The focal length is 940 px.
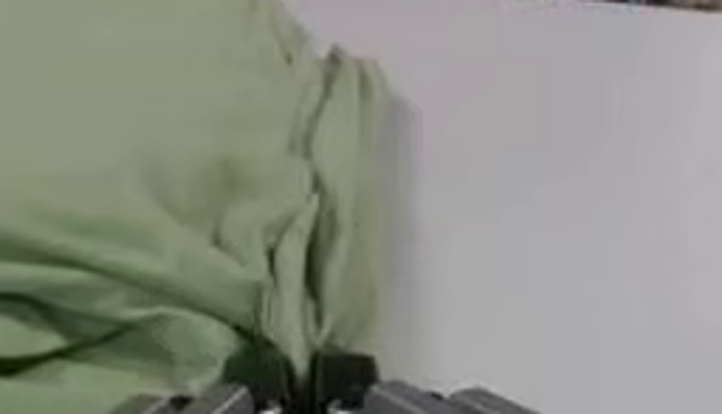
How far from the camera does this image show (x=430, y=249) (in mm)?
278

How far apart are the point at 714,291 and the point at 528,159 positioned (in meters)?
0.09

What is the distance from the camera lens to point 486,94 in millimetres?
388

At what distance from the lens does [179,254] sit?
0.26 metres

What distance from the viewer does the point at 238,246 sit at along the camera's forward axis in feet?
0.86

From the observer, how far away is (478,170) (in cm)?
32.8

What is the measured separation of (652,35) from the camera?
49.1 centimetres

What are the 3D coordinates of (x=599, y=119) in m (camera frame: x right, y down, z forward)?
(0.096, -0.035, 0.382)

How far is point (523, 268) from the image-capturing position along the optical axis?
0.28 meters

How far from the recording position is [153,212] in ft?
0.84

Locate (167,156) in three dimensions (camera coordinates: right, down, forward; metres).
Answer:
(-0.061, -0.016, 0.290)

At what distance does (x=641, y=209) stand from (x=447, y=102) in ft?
0.31

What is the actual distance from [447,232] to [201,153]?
81 millimetres

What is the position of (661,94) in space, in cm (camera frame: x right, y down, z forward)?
(13.1, -4.9, 41.4)

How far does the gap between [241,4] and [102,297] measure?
0.23 m

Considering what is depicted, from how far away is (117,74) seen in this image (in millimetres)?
354

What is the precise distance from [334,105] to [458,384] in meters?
0.13
